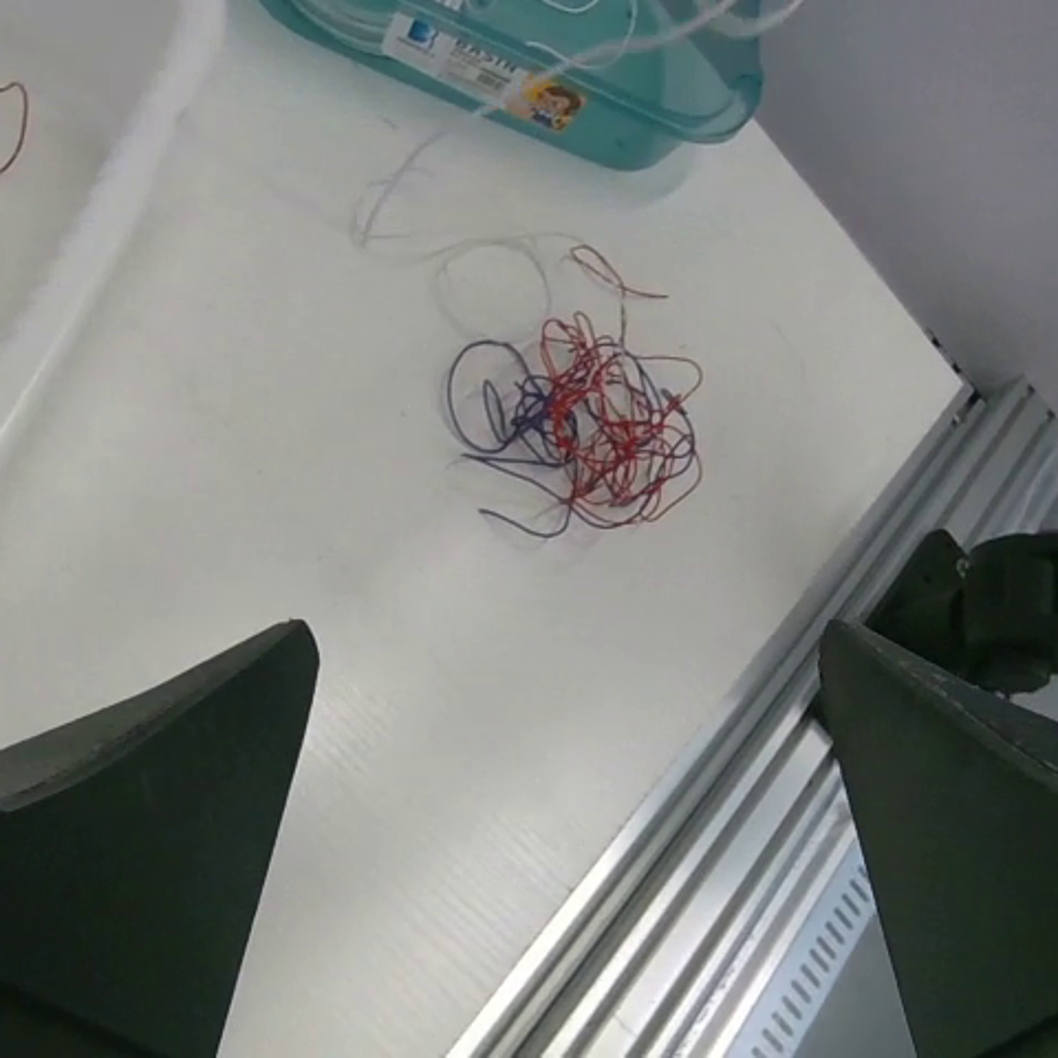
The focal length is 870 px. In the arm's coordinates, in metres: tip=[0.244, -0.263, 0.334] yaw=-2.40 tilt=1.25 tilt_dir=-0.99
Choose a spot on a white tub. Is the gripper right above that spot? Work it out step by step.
White tub: at (3, 270)
Going straight down, the gripper lands at: (299, 767)
Gap right in the picture ≈ -0.166 m
Gap up in the picture ≈ 0.231 m
Picture right, in the arm's axes = (cos(yaw), sin(yaw)) = (cos(-2.40), sin(-2.40)) = (-0.737, -0.675)
Picture up, in the arm's axes = (-sin(yaw), cos(yaw)) = (0.675, -0.737)
Move = gap right · picture right + gap up · picture up = -0.166 · (-0.737, -0.675) + 0.231 · (0.675, -0.737) = (0.278, -0.058) m
Target = tip + move = (0.244, -0.263) + (0.278, -0.058) = (0.522, -0.321) m
Length of the move = √(0.278² + (-0.058)²) = 0.284 m
Lined up (within 0.02 m)? 0.284 ≥ 0.02, so no
